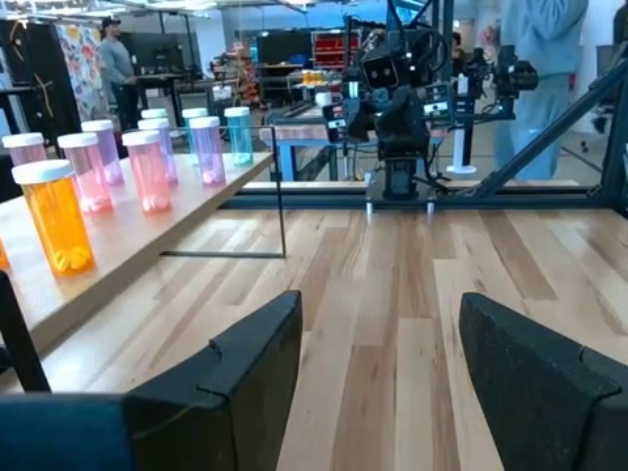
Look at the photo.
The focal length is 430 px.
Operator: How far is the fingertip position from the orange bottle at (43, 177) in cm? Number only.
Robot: 21.4
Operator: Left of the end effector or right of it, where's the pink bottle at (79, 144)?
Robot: left
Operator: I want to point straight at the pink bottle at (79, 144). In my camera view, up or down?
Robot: up
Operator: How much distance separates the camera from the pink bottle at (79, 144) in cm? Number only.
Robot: 33.1
